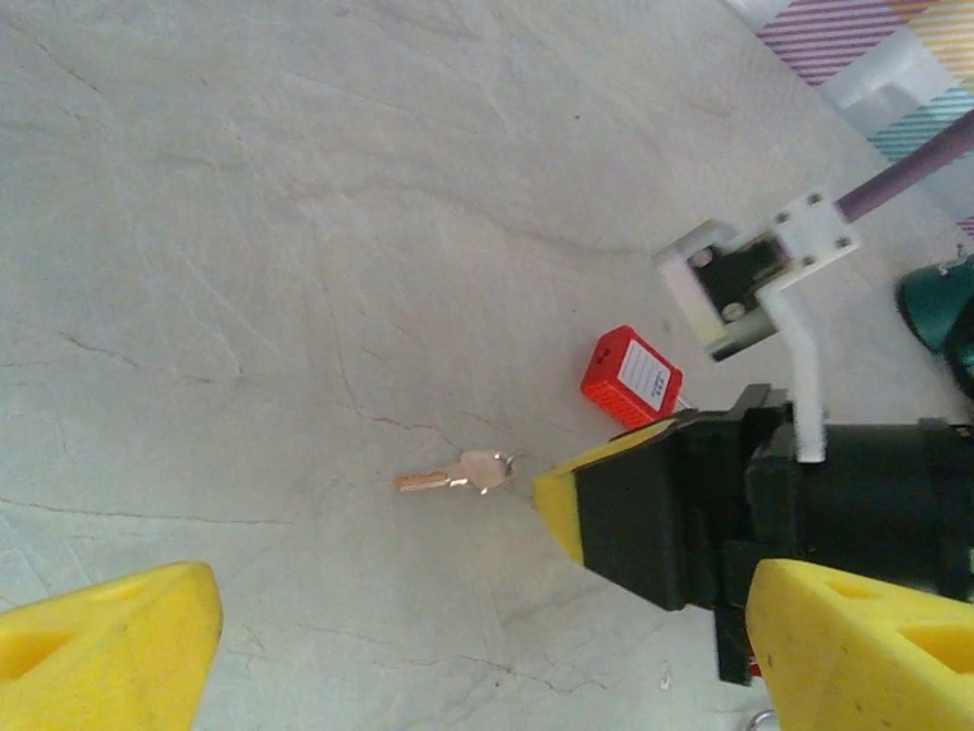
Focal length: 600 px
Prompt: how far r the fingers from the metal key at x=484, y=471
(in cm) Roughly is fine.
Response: 17 cm.

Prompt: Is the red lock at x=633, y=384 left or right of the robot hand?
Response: Right.

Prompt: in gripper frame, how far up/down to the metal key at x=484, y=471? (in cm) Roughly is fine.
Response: 8 cm down.

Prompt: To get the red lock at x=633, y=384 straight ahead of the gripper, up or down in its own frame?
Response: Down.

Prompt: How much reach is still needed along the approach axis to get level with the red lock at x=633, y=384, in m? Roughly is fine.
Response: 0.19 m.

